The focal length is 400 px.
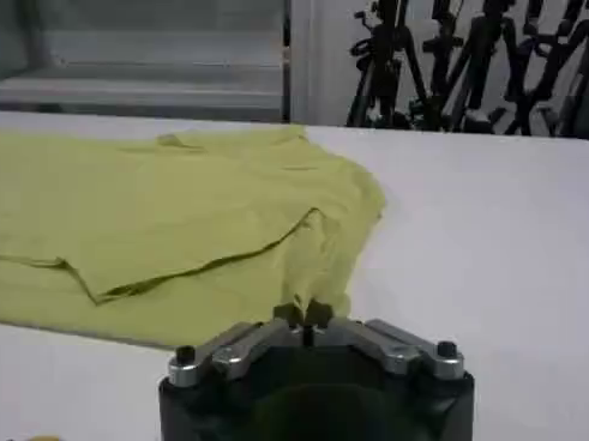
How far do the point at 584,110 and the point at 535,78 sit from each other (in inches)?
8.37

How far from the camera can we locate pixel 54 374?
0.193m

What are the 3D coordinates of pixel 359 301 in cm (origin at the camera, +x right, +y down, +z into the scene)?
(4.0, 4.9, 24.2)

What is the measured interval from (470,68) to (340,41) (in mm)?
494

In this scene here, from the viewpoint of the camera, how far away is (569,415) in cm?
17.7

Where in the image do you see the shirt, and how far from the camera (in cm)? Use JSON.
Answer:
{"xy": [145, 215], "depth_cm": 33.6}

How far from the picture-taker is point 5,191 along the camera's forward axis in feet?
1.225

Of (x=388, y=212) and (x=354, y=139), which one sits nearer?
(x=388, y=212)

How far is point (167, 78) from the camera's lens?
1.192 metres

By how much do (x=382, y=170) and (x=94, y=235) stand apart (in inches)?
10.95

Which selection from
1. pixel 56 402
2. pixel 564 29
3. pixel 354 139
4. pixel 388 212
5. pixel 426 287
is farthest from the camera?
pixel 564 29

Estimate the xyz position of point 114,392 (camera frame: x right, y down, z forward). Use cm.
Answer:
(-8.5, 8.1, 18.5)

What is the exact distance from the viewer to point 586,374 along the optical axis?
19.7 cm

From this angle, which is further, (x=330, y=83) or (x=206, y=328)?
(x=330, y=83)

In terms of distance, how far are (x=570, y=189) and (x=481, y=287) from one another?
0.687 ft

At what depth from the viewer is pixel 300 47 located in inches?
50.86

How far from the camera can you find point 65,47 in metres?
1.364

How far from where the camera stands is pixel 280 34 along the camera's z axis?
127.0 centimetres
